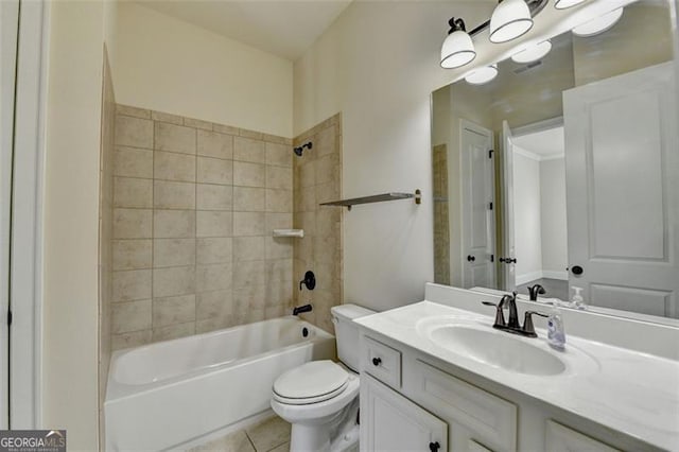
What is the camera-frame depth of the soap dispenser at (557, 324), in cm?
85.5
